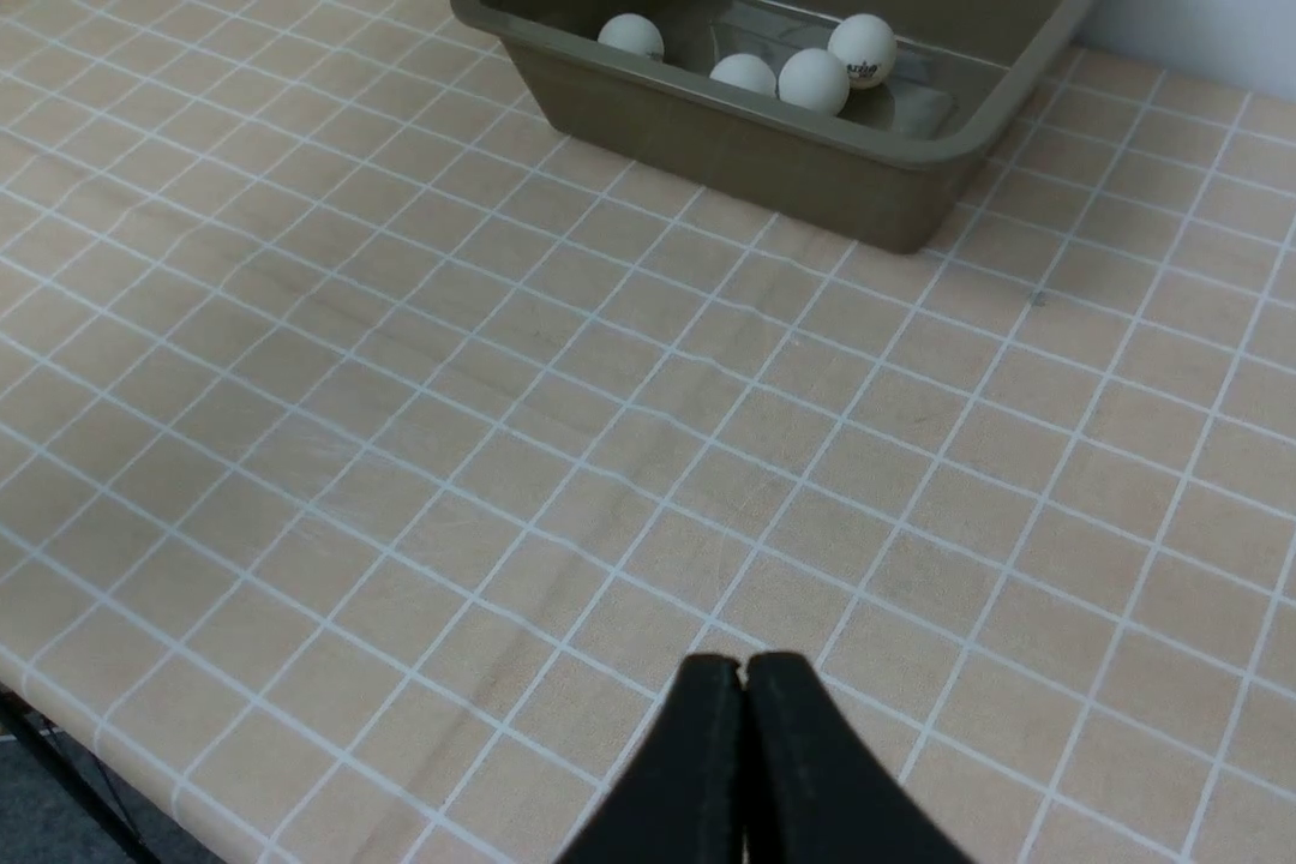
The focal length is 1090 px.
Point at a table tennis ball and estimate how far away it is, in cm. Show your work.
Location: (814, 82)
Edges: (782, 69), (848, 90)
Span in the image = sqrt((848 - 782)^2 + (90 - 69)^2) = 69 px
Actual span: about 3.9 cm
Distance = focal length * actual span / span in the image = 1090 * 3.9 / 69 = 61.6 cm
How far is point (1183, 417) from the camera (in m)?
0.489
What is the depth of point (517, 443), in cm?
51.0
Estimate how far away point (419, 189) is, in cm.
62.5
